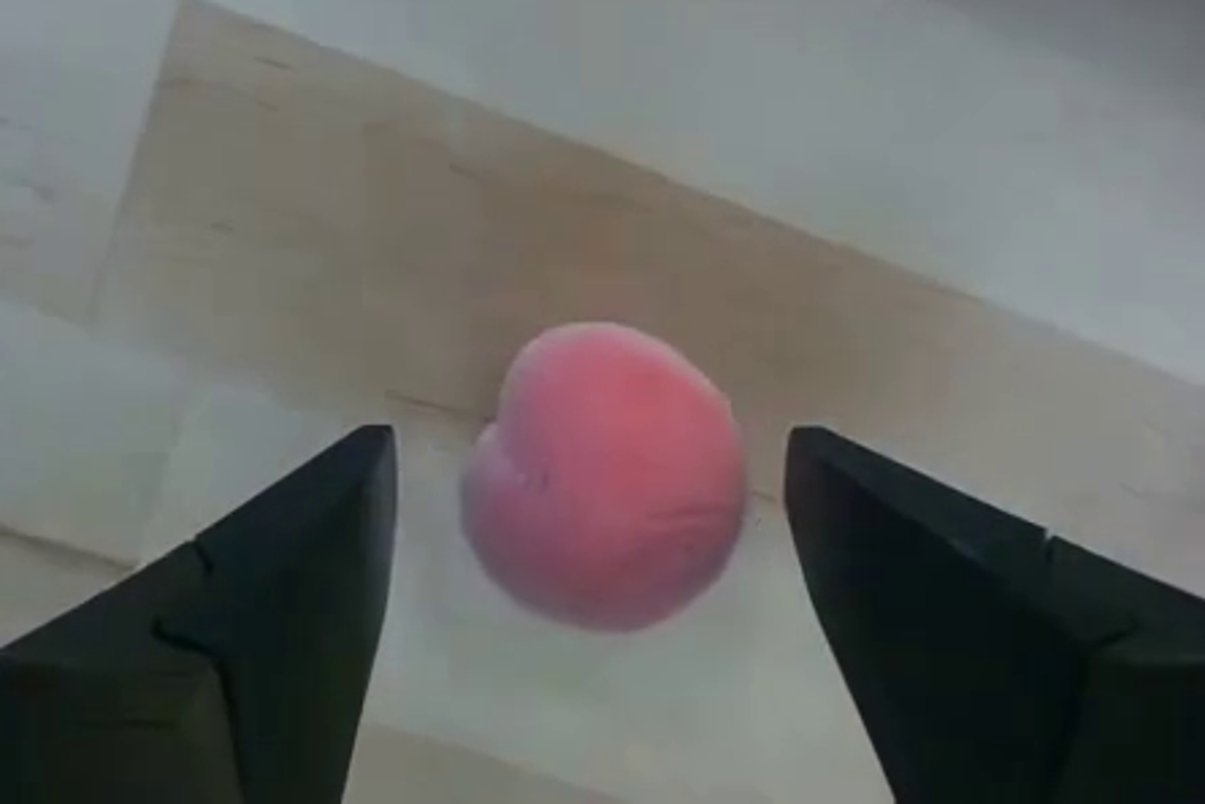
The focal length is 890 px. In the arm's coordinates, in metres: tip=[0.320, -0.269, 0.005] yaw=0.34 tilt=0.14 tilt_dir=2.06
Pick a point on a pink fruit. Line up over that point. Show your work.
Pink fruit: at (605, 477)
Spot straight below the gripper: (617, 467)
Offset right in the image ≈ -0.002 m
Offset up in the image ≈ 0.002 m
Image right, in the arm's axes = (cos(yaw), sin(yaw)) = (cos(0.34), sin(0.34)) = (0.943, 0.333)
Image up, in the arm's axes = (-sin(yaw), cos(yaw)) = (-0.333, 0.943)
Move = offset right · image right + offset up · image up = -0.002 · (0.943, 0.333) + 0.002 · (-0.333, 0.943) = (-0.003, 0.001) m
Target = tip + move = (0.320, -0.269) + (-0.003, 0.001) = (0.317, -0.268) m
Length of the move = √((-0.003)² + 0.001²) = 0.003 m
Lined up before the move (within 0.02 m)? 0.003 < 0.02, so yes
